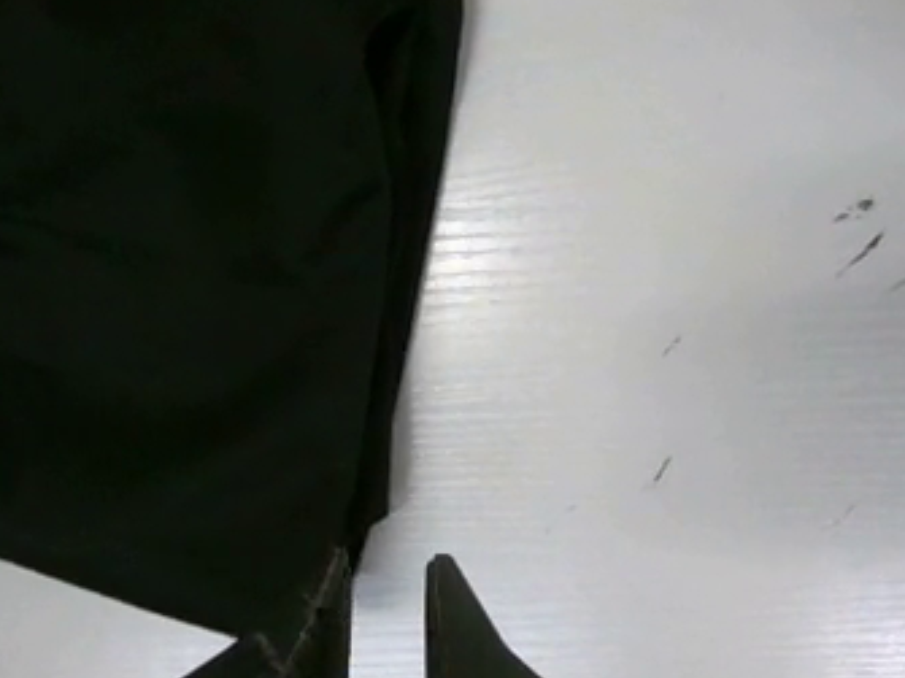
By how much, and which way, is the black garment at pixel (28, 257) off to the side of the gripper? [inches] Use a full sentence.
Laterally, the black garment at pixel (28, 257) lies away from the gripper tips by 4.6 inches left.
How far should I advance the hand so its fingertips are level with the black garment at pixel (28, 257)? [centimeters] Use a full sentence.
The black garment at pixel (28, 257) lies ahead of the gripper tips, along the gripper axis, by 16.9 centimeters.
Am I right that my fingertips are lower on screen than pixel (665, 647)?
No.
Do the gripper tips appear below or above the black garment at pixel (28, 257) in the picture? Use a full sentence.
The gripper tips appear below the black garment at pixel (28, 257) in the picture.
